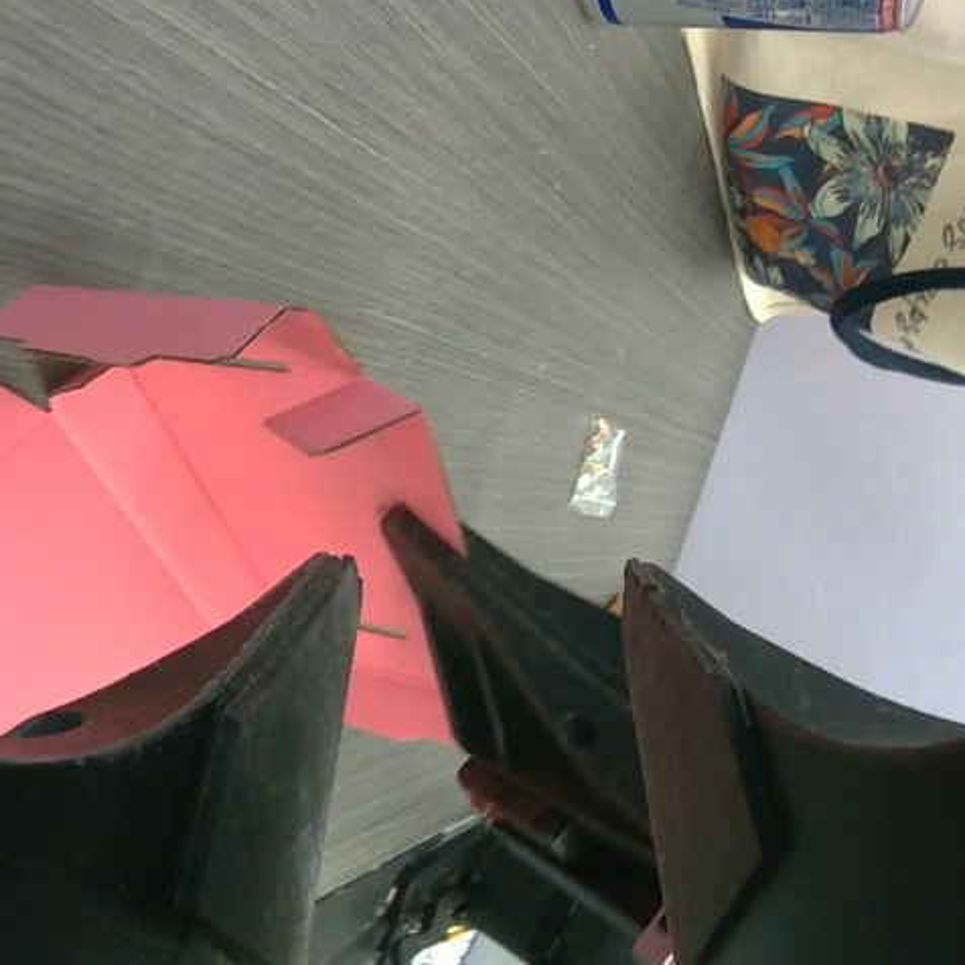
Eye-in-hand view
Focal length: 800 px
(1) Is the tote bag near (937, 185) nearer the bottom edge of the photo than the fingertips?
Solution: No.
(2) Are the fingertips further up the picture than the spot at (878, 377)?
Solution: No.
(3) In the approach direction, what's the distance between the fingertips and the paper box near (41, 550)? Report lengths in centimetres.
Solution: The paper box near (41, 550): 4.5 centimetres.
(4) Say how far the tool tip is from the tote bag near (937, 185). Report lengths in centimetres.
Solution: 41.2 centimetres from the fingertips.
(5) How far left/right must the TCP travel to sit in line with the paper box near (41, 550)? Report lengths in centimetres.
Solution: It's 12.4 centimetres to the left.
